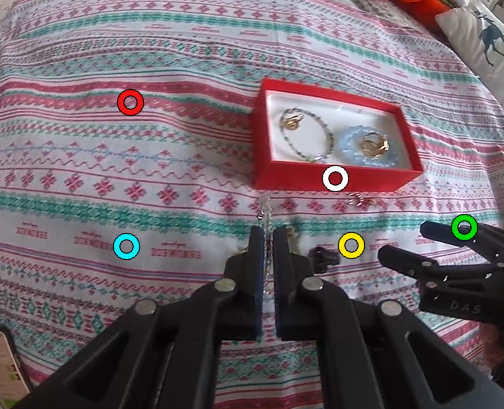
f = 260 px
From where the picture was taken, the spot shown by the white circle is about 23.0 centimetres away.
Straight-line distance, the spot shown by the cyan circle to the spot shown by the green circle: 30.4 centimetres.
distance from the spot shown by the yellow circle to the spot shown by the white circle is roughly 7.1 centimetres
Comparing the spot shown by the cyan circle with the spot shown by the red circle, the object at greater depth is the spot shown by the red circle.
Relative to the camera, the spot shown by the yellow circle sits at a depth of 24.4 centimetres.
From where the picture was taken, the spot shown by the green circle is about 18.4 centimetres away.
